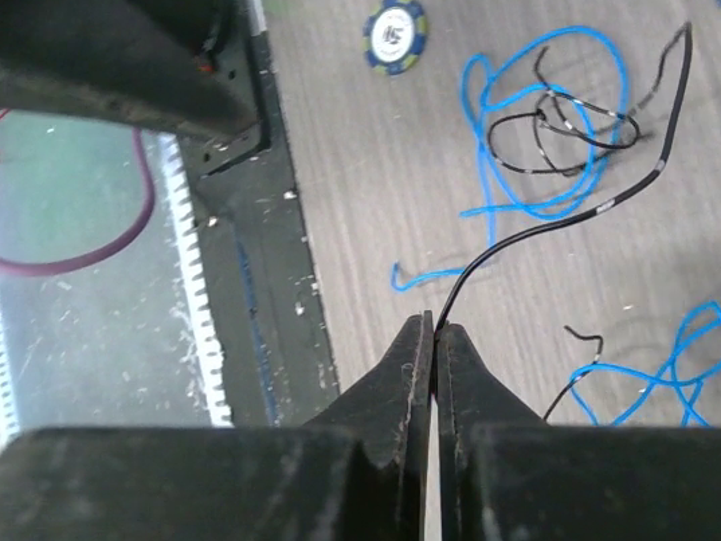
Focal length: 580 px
1. Has the spot at column 552, row 28 got more than 400 millimetres of space between it and the camera? (yes/no)
No.
2. Has the spot at column 437, row 168 got more than 120 millimetres of space between it and the camera? (yes/no)
Yes.
3. Has the spot at column 533, row 383 got more than 500 millimetres of space between it and the camera? (yes/no)
No.
